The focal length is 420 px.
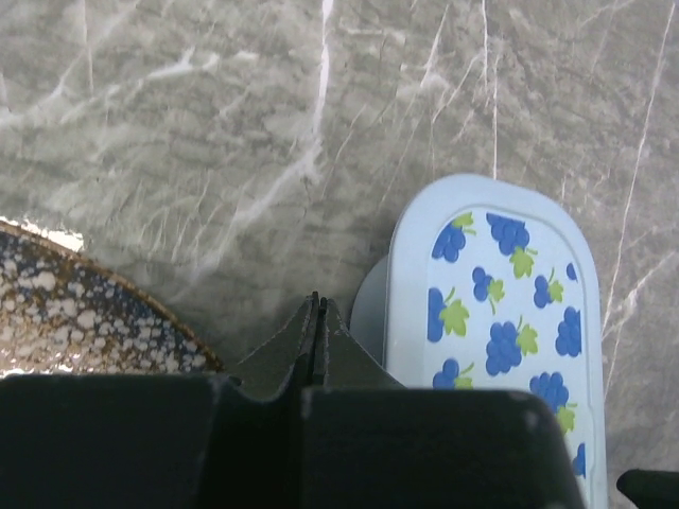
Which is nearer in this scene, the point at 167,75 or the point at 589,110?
the point at 167,75

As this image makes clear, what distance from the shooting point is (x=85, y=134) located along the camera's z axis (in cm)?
13.0

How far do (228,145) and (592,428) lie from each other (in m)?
0.175

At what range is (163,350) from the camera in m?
0.121

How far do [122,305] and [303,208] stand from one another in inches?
3.03

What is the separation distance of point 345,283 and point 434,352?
0.054 meters

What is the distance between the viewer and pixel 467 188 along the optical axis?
0.492 feet

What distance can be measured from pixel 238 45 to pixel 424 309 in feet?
0.393

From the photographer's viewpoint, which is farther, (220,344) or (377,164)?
(377,164)

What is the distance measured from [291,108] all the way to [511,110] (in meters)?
0.141

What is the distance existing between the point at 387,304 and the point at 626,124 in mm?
289

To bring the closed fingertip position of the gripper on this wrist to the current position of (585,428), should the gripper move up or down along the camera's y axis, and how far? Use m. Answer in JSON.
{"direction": "down", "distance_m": 0.047}

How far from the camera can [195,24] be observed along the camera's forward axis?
149 mm

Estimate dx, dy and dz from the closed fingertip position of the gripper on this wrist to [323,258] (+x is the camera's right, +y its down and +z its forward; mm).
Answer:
(0, -17, 21)

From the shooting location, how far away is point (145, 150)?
0.454 ft

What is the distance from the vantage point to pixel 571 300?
0.163 metres

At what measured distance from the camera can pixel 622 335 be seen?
28.6 cm

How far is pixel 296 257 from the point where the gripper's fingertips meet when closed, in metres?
0.025

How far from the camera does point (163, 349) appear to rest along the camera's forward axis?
121 millimetres

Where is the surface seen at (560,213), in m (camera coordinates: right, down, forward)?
(0.092, -0.018, 0.170)

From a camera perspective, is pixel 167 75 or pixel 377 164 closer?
pixel 167 75

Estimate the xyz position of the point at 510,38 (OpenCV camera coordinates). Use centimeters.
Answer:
(10.1, -12.8, 24.1)

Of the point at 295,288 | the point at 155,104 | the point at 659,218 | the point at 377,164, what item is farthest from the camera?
the point at 659,218

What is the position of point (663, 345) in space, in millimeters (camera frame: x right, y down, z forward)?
(250, 68, 315)

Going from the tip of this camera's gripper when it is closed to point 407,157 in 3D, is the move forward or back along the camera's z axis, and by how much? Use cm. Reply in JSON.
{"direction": "forward", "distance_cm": 4.7}

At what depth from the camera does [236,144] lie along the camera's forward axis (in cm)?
15.4

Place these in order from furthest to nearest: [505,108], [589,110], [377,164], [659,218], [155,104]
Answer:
[659,218] > [589,110] > [505,108] > [377,164] > [155,104]
